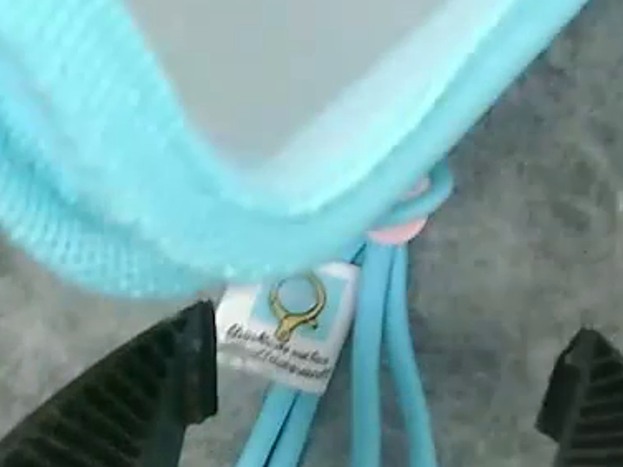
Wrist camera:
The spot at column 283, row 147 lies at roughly 16.9cm from the camera.
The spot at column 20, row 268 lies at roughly 16.1cm from the camera.
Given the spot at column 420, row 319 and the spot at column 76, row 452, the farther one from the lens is the spot at column 420, row 319.
